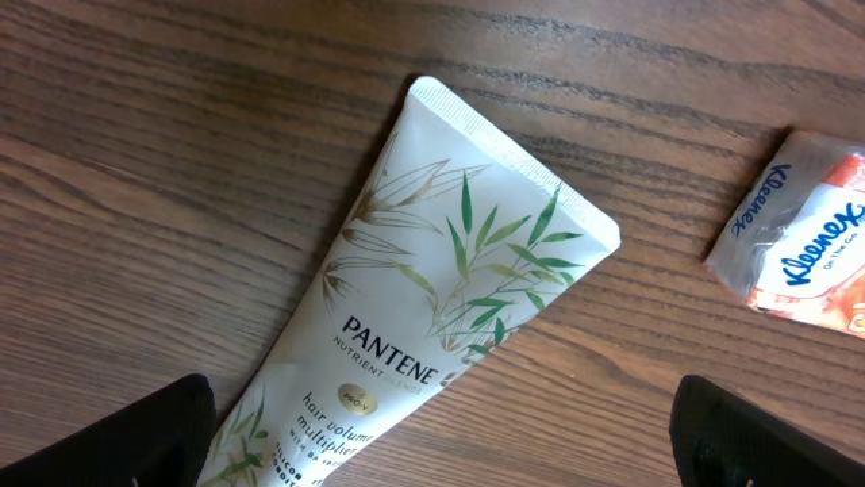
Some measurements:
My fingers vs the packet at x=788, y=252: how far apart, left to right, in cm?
It's 10.5cm right.

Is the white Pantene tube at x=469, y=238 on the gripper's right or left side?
From what I can see, right.

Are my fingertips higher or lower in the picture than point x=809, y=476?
The fingertips are higher in the picture.

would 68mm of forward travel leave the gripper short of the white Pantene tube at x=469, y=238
No

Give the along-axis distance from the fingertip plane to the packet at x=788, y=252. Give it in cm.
Looks like 4.3cm.

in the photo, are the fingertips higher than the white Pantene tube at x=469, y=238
No.

